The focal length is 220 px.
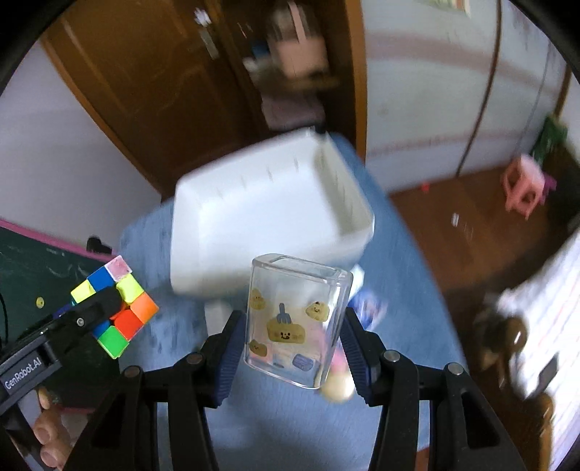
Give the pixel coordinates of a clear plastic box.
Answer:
(295,320)

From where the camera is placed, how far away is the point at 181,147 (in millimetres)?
1171

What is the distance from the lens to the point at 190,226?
39.8 cm

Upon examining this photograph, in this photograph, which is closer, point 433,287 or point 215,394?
point 215,394

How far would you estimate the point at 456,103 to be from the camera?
622 millimetres

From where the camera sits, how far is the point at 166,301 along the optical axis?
392 mm

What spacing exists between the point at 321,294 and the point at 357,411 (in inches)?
11.08

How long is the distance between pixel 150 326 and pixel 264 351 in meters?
0.41

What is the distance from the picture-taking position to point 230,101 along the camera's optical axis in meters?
1.01

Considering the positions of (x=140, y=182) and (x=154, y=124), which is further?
(x=140, y=182)

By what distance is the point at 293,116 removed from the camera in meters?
0.86

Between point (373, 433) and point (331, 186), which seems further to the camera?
point (331, 186)

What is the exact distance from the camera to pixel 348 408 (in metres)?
0.26

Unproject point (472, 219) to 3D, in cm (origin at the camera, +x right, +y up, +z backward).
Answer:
(104.2, 21.0, -98.7)

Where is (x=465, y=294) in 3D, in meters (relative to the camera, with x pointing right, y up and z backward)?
(0.846, -0.192, -0.852)

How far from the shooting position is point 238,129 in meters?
1.19

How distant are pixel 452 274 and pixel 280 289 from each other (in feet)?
3.73

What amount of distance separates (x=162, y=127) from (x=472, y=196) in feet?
6.35
